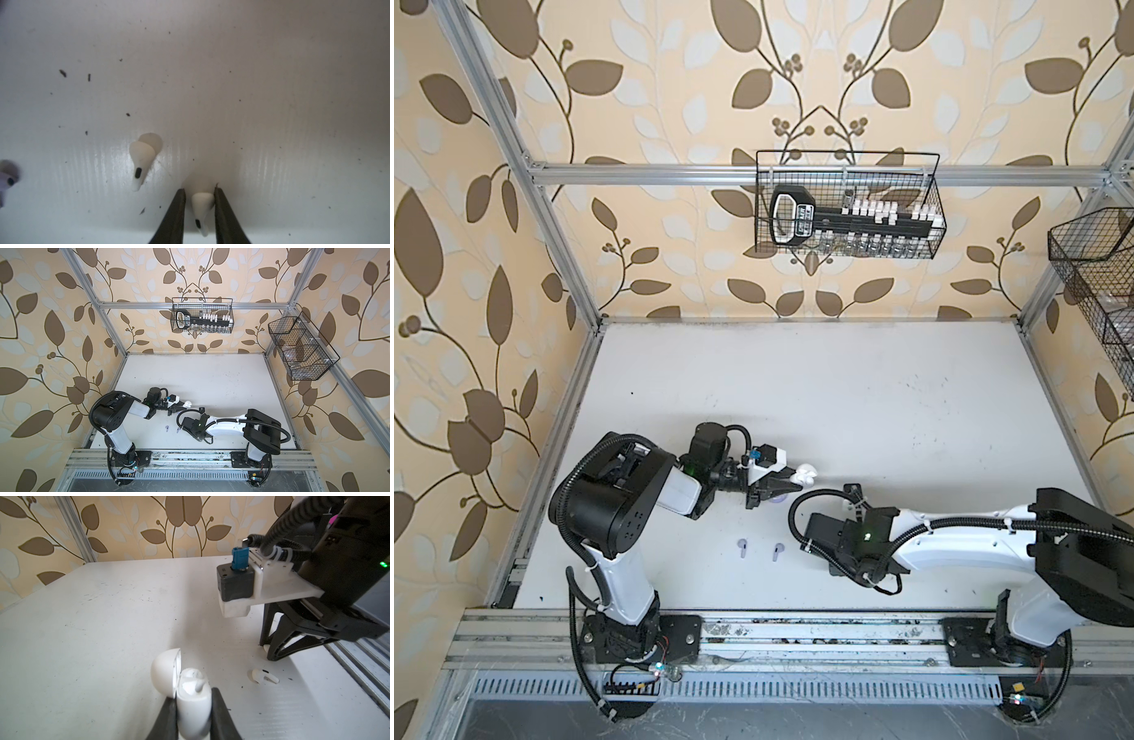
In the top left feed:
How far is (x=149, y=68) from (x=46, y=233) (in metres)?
0.131

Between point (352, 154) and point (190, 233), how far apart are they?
0.127 meters

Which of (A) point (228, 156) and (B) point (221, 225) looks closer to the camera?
(B) point (221, 225)

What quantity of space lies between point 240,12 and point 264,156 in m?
0.087

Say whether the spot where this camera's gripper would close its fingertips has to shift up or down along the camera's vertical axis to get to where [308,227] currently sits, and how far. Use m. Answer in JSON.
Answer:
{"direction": "down", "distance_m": 0.026}

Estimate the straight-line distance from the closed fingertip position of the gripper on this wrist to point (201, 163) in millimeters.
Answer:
21

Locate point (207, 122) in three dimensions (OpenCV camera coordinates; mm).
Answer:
(5, 3, 91)

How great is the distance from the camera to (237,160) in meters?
0.095

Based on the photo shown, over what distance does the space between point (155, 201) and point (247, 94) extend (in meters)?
0.095

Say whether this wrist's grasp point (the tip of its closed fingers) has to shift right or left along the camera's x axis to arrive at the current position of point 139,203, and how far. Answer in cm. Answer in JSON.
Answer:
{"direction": "left", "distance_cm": 4.2}

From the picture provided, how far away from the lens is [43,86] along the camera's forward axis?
8.4cm

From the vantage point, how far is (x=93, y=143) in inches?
3.52

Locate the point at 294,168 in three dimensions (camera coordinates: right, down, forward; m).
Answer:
(0.066, 0.033, 0.096)

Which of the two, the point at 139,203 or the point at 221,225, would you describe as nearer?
the point at 221,225

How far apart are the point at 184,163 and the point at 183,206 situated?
0.092 feet

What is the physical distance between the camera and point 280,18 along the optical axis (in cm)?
8.2

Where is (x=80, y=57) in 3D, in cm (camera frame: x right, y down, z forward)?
(-7.2, -3.4, 8.2)

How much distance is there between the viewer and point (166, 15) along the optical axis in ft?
0.263

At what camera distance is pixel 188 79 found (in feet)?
0.281

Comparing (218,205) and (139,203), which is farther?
(139,203)

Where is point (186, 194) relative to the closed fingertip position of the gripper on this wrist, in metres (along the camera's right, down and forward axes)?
(-0.008, 0.001, 0.004)

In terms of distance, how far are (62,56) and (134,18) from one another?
48mm

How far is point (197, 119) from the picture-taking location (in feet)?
0.296

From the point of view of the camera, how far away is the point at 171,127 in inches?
3.56

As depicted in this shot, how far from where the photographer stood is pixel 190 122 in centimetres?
9.0
